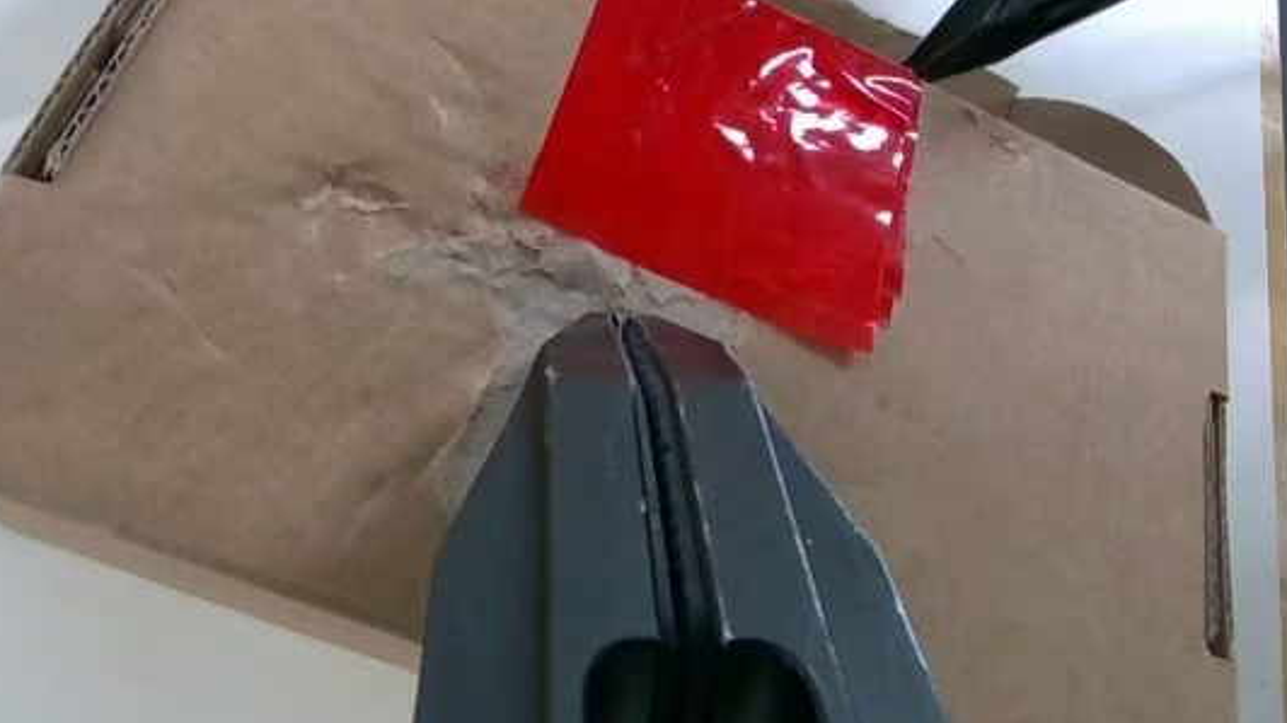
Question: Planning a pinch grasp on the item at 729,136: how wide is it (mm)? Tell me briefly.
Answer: Around 48 mm across.

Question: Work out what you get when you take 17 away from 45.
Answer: Taking 17 away from 45 leaves 28.

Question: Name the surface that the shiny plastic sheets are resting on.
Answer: A worn cardboard box

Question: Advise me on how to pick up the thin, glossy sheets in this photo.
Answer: Pinch them gently by an edge or corner, keeping the stack together so the thin layers don't slide apart.

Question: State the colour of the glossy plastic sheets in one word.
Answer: Red

